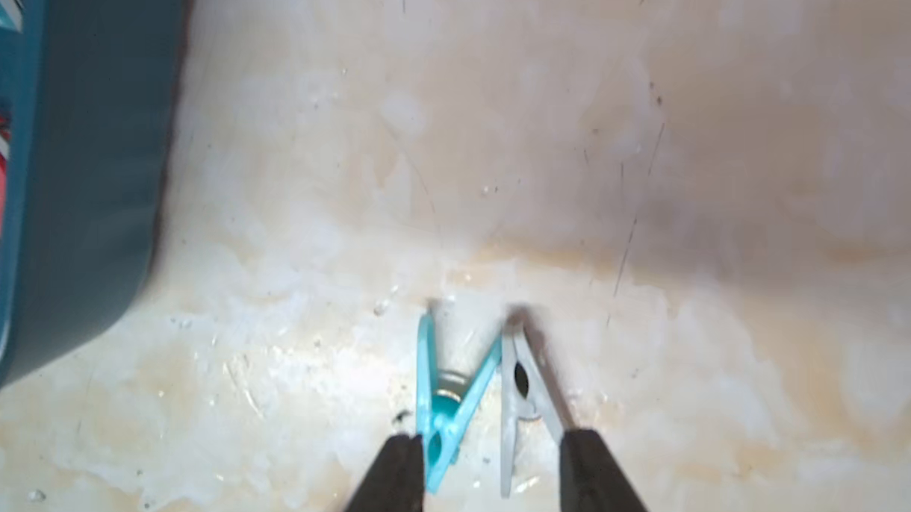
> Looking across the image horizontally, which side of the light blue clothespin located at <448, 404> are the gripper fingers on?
Right.
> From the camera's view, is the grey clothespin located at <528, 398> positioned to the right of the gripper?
Yes.
